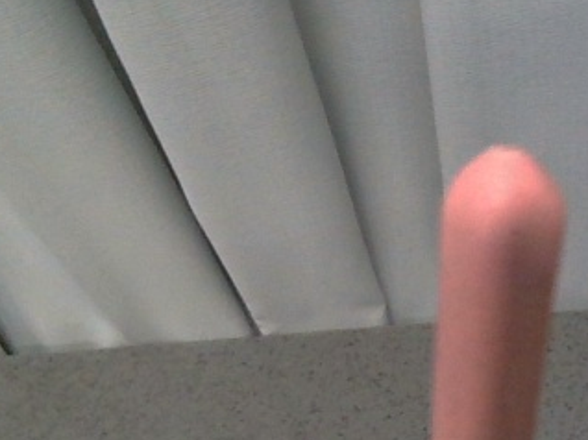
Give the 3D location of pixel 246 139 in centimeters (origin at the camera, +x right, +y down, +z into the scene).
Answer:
(-2.1, -3.6, 34.6)

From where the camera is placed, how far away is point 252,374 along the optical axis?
440 mm

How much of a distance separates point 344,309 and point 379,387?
0.06 m

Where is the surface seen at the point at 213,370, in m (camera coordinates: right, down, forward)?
(-0.049, 0.093, 0.453)

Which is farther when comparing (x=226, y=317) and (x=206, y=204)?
(x=226, y=317)

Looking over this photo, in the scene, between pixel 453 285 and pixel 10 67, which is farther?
pixel 10 67

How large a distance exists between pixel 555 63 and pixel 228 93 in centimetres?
13.7

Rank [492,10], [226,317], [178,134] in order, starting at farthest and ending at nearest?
[226,317] > [178,134] > [492,10]

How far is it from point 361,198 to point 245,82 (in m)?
0.10

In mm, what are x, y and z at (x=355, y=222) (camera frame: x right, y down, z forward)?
(34, 2, 400)

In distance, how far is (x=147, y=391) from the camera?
45.5cm

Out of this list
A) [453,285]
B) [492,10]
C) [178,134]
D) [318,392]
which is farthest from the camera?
[318,392]

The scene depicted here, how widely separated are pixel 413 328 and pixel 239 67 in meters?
0.19

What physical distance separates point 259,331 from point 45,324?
153 mm

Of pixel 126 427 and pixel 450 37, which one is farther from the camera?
pixel 126 427

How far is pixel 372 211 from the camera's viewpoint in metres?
0.40

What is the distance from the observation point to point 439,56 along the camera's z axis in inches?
11.82

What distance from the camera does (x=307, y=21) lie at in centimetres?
34.0

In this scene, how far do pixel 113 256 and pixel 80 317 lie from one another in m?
0.08

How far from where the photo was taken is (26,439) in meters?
0.46

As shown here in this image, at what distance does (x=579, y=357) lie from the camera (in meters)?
0.38

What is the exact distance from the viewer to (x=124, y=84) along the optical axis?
1.170 feet

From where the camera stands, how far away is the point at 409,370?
0.41 metres
